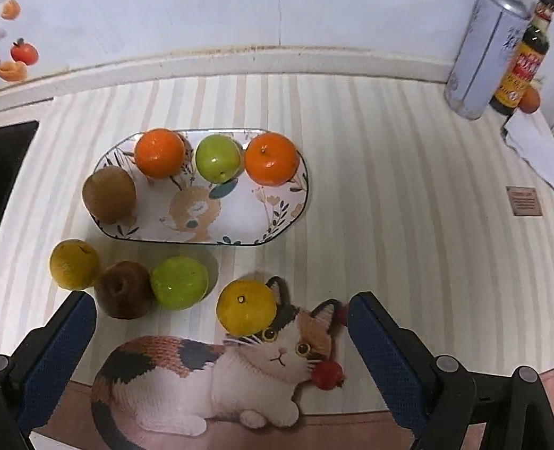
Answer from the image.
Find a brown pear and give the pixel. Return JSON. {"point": [109, 195]}
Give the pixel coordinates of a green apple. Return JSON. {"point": [219, 158]}
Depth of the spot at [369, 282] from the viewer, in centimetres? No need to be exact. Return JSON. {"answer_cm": 36}
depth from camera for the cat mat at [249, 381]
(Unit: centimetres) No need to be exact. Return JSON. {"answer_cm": 32}
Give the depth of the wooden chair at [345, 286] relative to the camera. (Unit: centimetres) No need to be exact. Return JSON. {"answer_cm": null}
